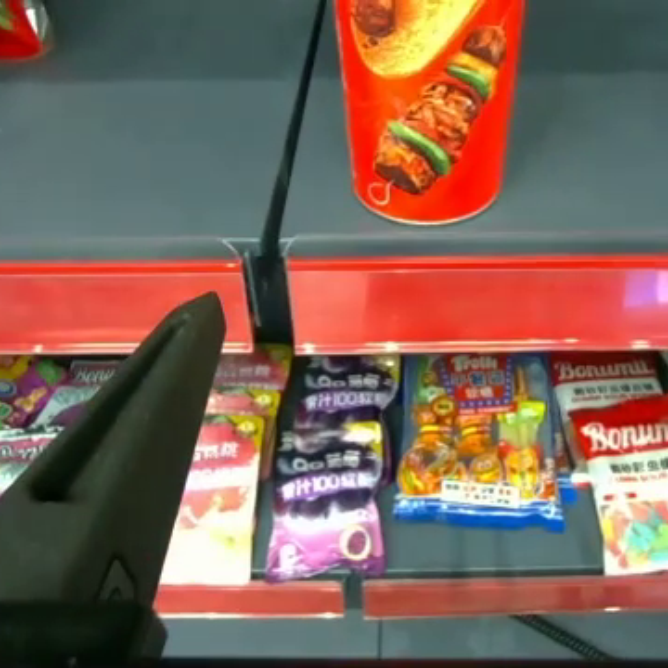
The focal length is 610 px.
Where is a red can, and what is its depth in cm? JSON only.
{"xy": [427, 49], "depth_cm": 19.8}
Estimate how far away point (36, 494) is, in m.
0.080
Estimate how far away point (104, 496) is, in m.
0.080
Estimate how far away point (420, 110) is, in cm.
21.4
